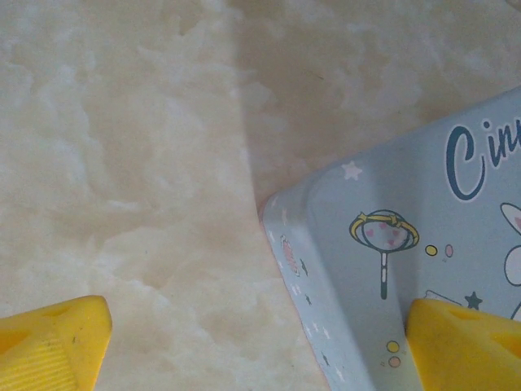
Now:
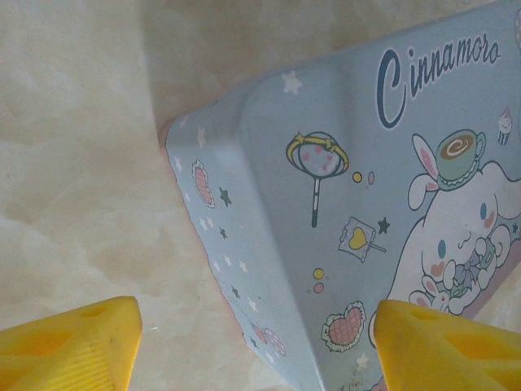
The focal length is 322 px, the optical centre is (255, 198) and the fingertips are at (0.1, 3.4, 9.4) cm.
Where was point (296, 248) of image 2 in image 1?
[366, 319]
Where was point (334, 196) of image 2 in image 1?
[405, 269]
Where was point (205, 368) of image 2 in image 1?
out of view
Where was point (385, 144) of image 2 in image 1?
[463, 216]
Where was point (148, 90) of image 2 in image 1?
[247, 178]
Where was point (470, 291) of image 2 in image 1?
out of view
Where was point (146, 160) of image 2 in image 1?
[246, 235]
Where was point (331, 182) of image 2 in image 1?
[400, 255]
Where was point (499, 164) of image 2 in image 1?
out of view
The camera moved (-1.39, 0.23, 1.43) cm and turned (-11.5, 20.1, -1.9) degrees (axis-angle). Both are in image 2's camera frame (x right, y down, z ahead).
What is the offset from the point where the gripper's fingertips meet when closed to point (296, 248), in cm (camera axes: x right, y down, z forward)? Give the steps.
In image 1: (366, 319)
Lens distortion: small
With the camera's turn undone = (366, 319) rotated by (11.5, -20.1, 1.9) degrees = (244, 246)
Shift in x = 244 − 296 = -52 px
Pixels from centre = 244 − 255 = -11 px
Depth = (focal length × move right − pixels from centre × move ahead) ÷ shift = (322 × (-1.39) − (-11) × 1.43) ÷ (-52) = (-447.58 − (-15.73)) ÷ (-52) = -431.85 ÷ (-52) = 8.3 cm
Right of the camera = (x − centre x) × depth ÷ focal length = (296 − 255) × 8.3 ÷ 322 = 1.1 cm
Down from the camera = (y − centre y) × depth ÷ focal length = (248 − 198) × 8.3 ÷ 322 = 1.3 cm
From the fingertips = (right, down, depth) − fingertips = (1.1, 1.3, 8.3) − (0.1, 3.4, 9.4) = (1.0, -2.1, -1.1) cm
Between the fingers? no
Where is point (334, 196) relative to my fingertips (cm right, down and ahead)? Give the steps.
In image 1: (405, 269)
Lens distortion: small
With the camera's turn undone = (405, 269) rotated by (11.5, -20.1, 1.9) degrees = (279, 202)
Shift in x = 279 − 334 = -55 px
Pixels from centre = 279 − 255 = 24 px
Depth = (focal length × move right − pixels from centre × move ahead) ÷ shift = (322 × (-1.39) − 24 × 1.43) ÷ (-55) = (-447.58 − 34.32) ÷ (-55) = -481.9 ÷ (-55) = 8.8 cm
Right of the camera = (x − centre x) × depth ÷ focal length = (334 − 255) × 8.8 ÷ 322 = 2.2 cm
Down from the camera = (y − centre y) × depth ÷ focal length = (196 − 198) × 8.8 ÷ 322 = -0.1 cm
From the fingertips = (right, down, depth) − fingertips = (2.2, -0.1, 8.8) − (0.1, 3.4, 9.4) = (2.1, -3.5, -0.6) cm
Between the fingers? no
